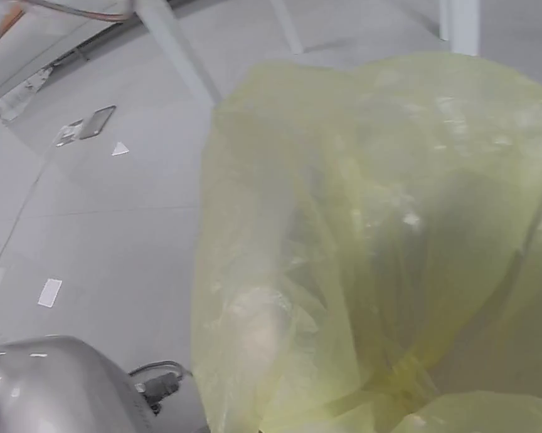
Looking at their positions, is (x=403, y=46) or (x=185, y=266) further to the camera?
(x=403, y=46)

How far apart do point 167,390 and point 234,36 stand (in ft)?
3.31

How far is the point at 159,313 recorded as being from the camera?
0.48m

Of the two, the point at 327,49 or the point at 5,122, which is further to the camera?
the point at 5,122

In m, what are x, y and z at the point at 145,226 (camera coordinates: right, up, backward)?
(-0.249, -0.016, -0.617)

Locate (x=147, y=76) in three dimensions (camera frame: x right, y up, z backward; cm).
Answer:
(-41.8, 50.3, -106.3)

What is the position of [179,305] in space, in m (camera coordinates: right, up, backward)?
(-0.141, -0.138, -0.481)

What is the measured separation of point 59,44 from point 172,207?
147.5 cm

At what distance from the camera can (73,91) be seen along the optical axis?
1.40 meters

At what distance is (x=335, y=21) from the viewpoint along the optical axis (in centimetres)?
80.3

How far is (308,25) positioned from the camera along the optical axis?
2.756 ft

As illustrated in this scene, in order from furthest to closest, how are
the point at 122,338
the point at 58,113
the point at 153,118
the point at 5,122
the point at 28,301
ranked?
the point at 5,122
the point at 58,113
the point at 153,118
the point at 28,301
the point at 122,338

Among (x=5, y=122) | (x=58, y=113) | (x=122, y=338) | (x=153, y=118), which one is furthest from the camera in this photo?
(x=5, y=122)

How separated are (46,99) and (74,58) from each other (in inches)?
14.36

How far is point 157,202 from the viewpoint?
0.65 metres

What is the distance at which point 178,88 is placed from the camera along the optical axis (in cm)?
90.9

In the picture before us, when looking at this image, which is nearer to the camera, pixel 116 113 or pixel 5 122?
pixel 116 113

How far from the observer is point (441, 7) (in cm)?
57.3

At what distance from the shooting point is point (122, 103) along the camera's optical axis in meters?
1.02

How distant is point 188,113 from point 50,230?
19.44 inches

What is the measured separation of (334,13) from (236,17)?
1.305ft

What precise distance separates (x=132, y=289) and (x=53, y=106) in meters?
1.43

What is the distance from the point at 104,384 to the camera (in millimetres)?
200
